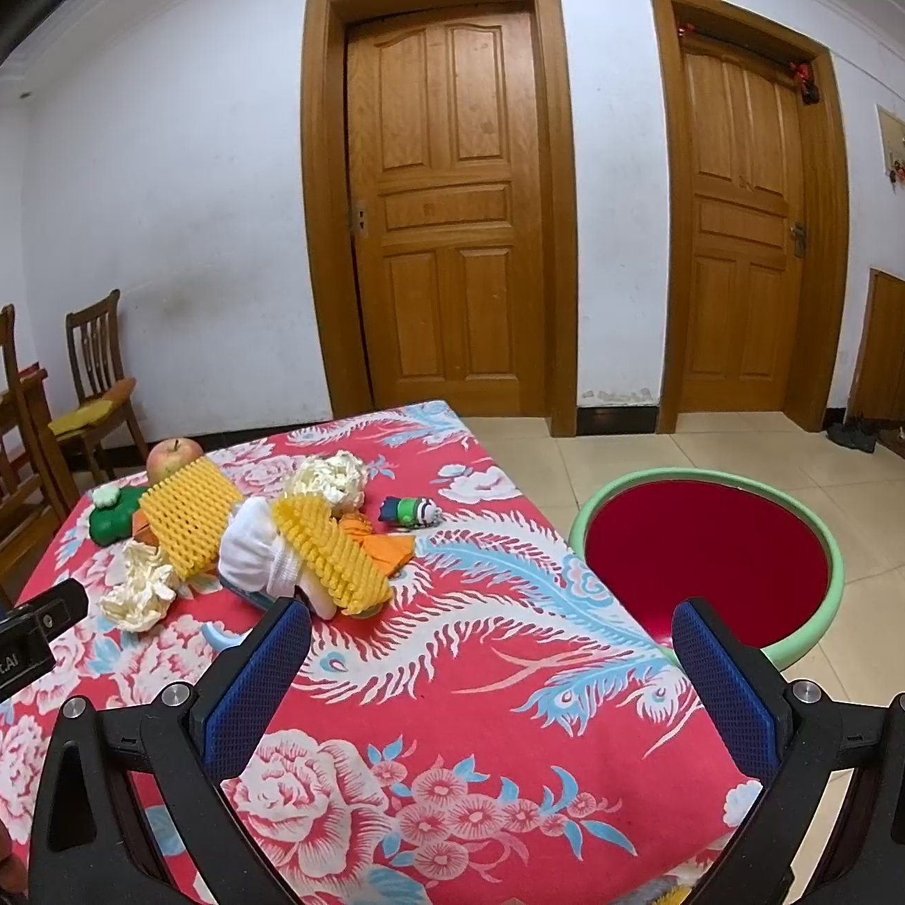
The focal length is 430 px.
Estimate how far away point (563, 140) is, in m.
1.140
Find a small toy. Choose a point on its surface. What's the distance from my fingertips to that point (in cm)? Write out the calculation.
Where the fingertips would meet: at (498, 595), depth ≈ 12.9 cm
Small toy: at (413, 510), depth ≈ 32.2 cm
Forward = object depth − fingertip depth = 32.2 − 12.9 = 19.3 cm
Right of the fingertips ≈ -6.3 cm
Down from the fingertips ≈ -1.1 cm
Distance = √(forward² + right² + down²) = √(19.3² + (-6.3)² + (-1.1)²) = 20.3 cm
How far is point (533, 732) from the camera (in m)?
0.180
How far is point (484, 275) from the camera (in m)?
1.620
